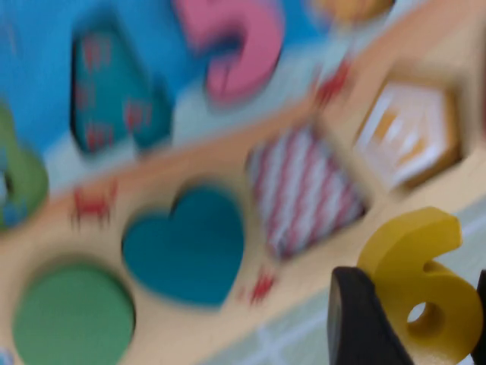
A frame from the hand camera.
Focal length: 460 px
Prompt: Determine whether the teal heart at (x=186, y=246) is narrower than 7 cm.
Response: Yep

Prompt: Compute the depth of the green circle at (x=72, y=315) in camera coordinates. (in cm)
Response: Approximately 15.4 cm

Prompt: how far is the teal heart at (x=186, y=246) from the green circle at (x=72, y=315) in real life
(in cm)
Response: Approximately 4.3 cm

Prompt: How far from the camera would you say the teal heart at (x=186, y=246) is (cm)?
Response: Approximately 15.9 cm

